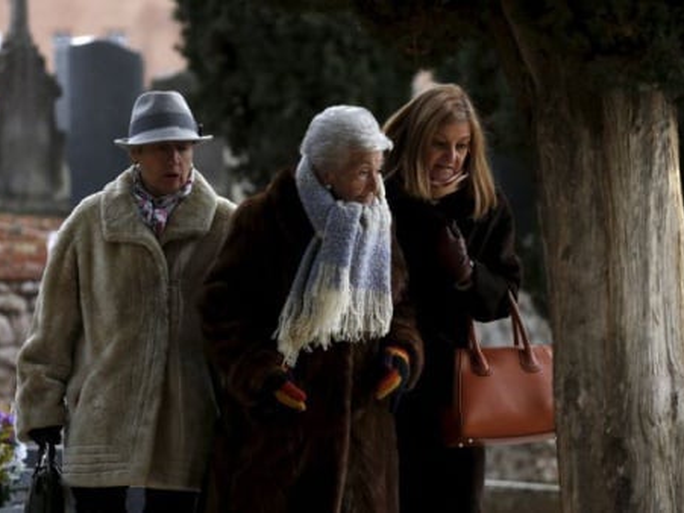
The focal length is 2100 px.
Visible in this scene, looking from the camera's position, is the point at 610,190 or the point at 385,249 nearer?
the point at 385,249

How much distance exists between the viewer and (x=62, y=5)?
3688cm

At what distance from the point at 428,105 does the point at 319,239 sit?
0.63 meters

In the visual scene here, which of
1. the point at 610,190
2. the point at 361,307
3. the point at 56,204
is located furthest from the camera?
the point at 56,204

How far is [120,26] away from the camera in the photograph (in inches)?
1468

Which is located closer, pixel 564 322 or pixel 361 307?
pixel 361 307

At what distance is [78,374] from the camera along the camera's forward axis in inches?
243

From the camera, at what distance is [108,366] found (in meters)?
6.07

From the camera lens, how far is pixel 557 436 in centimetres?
677

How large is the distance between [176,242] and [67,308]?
376 mm

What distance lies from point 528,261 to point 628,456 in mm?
7013

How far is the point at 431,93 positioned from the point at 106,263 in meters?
1.07

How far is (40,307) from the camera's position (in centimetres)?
621

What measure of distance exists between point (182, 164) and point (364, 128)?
32.3 inches

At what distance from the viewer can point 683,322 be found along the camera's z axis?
6814 millimetres

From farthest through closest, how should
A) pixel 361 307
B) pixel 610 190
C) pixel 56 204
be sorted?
pixel 56 204, pixel 610 190, pixel 361 307

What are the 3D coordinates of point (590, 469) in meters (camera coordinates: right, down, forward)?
(0.80, 0.69, 6.79)

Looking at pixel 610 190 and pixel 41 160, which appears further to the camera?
pixel 41 160

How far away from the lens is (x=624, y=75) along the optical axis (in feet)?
21.3

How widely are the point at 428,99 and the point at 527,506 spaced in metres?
6.39

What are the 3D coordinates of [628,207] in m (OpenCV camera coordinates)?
(0.92, -0.16, 6.75)

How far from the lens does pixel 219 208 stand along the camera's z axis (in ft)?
20.5

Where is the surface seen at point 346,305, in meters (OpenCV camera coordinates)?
(0.01, 0.13, 5.57)
